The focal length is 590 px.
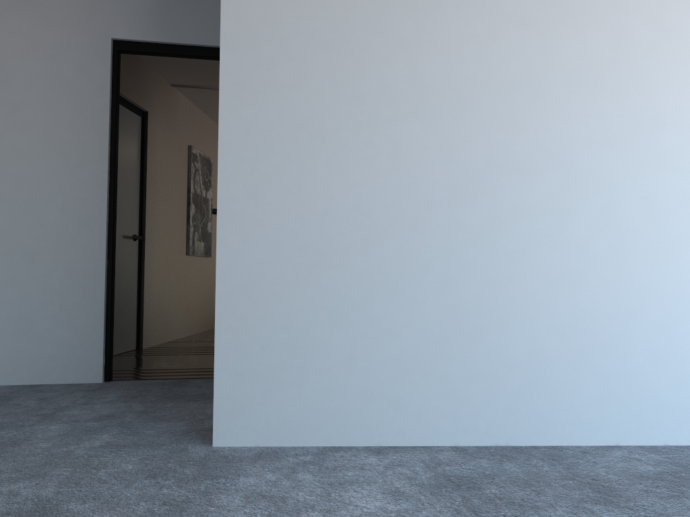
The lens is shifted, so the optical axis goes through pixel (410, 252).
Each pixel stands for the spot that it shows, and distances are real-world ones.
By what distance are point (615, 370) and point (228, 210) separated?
161 cm

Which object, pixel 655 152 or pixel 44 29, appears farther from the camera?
pixel 44 29

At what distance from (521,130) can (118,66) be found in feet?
8.88

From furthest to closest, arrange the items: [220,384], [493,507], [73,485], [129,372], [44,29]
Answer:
[129,372]
[44,29]
[220,384]
[73,485]
[493,507]

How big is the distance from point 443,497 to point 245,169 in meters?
1.38

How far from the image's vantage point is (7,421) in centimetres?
259

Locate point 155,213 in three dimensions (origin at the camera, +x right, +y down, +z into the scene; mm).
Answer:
(-2326, -362, 5425)

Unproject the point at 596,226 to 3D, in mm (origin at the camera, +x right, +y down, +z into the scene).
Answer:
(728, -102, 2314)

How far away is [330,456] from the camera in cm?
213

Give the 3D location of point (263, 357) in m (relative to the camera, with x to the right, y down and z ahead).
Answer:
(-0.56, 0.40, 2.25)

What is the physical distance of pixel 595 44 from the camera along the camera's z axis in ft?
7.68

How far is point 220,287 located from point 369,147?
0.78 m

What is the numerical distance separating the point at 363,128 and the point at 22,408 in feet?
7.05

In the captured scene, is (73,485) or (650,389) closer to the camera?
(73,485)

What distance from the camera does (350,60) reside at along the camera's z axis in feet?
7.58

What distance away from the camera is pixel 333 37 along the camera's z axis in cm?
231

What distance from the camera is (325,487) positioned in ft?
5.93

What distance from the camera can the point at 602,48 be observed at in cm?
234

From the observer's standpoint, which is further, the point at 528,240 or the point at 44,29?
the point at 44,29

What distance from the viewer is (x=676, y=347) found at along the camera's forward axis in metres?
2.30

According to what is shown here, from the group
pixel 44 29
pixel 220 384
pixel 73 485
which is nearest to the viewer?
pixel 73 485

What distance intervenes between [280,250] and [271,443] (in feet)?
2.40

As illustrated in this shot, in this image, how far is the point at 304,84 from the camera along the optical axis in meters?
2.30
